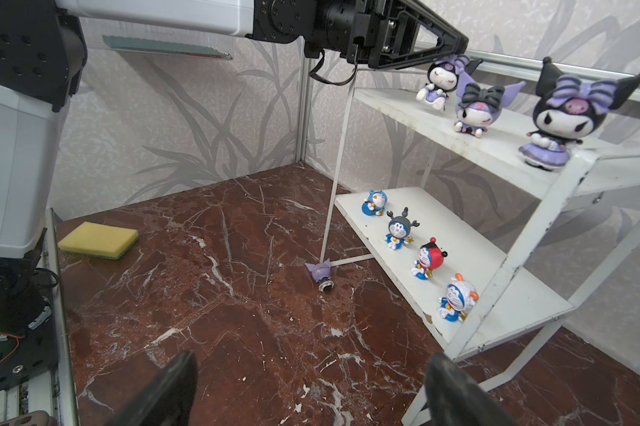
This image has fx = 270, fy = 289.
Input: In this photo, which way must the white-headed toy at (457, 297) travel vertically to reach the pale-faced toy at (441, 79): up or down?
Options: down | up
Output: up
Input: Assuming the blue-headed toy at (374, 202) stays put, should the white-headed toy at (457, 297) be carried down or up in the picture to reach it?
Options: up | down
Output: up
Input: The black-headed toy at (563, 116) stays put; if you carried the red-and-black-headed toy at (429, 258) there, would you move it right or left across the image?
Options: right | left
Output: right
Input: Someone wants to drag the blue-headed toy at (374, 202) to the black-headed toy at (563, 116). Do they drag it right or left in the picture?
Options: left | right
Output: right
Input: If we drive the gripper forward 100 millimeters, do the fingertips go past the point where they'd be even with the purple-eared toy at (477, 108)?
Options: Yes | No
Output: No
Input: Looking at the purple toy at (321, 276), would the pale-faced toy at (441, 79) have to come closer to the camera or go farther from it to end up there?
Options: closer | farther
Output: farther
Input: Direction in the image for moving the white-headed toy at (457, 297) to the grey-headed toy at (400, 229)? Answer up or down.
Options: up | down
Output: up
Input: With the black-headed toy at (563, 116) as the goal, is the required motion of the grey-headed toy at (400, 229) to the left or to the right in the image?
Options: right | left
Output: right
